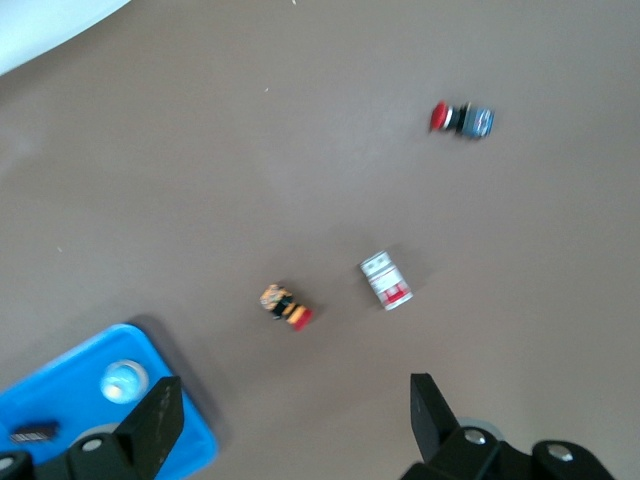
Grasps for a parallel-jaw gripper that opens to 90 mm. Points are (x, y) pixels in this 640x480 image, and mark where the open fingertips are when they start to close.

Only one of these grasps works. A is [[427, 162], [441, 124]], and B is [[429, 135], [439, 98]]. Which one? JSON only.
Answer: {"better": "B", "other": "finger_hits_object"}

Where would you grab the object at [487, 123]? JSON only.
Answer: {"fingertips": [[454, 140], [464, 101]]}

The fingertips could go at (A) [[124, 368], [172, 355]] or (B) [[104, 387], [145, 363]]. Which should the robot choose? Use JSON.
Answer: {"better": "B", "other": "finger_hits_object"}

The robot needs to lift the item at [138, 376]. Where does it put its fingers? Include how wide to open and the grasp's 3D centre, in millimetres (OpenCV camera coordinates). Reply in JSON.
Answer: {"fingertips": [[98, 379], [152, 372]], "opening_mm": 88, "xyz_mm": [-308, 211, 602]}

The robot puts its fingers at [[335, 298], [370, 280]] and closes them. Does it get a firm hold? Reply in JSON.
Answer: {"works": false, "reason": "finger_hits_object"}

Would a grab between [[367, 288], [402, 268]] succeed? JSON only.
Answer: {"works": true}

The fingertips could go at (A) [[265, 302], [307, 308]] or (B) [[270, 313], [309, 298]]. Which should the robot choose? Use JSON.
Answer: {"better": "B", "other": "too_narrow"}

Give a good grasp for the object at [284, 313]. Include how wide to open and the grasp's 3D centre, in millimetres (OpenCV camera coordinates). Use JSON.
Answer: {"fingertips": [[272, 319], [300, 290]], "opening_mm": 65, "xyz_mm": [-55, 98, 594]}

